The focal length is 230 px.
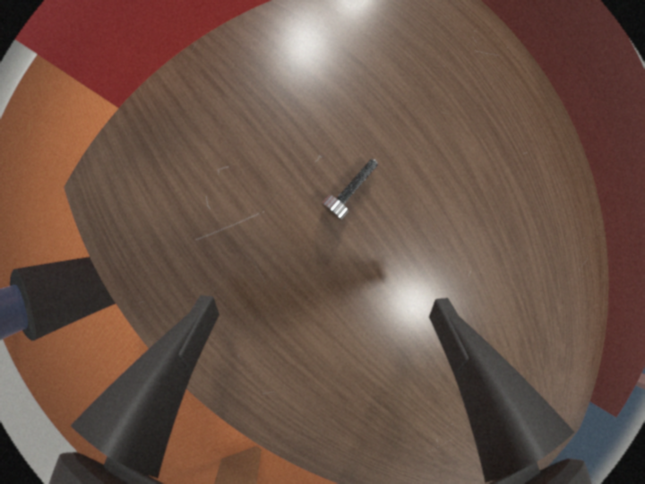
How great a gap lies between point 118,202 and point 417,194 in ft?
0.68

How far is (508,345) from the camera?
0.496ft

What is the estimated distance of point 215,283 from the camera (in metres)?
0.13

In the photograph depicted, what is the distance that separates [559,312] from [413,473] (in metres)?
0.26

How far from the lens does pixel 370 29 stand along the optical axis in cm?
12.4

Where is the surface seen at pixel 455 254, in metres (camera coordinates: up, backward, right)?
(-0.008, -0.139, 0.091)

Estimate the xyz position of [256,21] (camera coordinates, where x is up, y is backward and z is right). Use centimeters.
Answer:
(17.5, -11.6, -5.2)

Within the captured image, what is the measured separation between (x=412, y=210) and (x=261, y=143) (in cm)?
10.0

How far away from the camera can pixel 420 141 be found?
0.13 meters

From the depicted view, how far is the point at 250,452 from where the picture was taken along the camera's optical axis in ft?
2.84

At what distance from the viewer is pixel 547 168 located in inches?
5.78

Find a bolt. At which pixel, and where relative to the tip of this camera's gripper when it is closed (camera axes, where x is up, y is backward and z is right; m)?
(348, 192), offset (0.059, -0.019, 0.013)

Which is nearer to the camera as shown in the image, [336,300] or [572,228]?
[336,300]

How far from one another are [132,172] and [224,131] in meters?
0.07

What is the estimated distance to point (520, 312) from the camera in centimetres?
15.0

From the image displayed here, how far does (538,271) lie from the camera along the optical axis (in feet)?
0.49

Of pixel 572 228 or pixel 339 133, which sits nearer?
pixel 339 133
